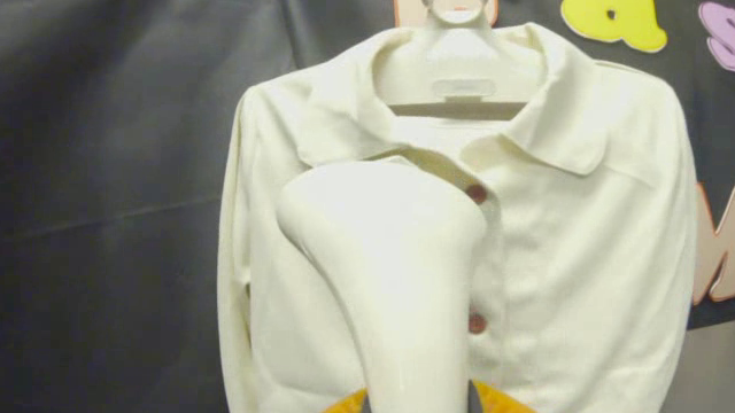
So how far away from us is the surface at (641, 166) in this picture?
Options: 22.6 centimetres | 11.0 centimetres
22.6 centimetres

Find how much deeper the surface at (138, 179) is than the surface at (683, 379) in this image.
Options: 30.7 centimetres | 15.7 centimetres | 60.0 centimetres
15.7 centimetres

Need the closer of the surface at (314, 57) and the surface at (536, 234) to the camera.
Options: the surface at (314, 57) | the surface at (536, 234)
the surface at (536, 234)

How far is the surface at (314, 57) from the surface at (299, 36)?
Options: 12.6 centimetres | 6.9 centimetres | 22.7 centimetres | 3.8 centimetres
6.9 centimetres

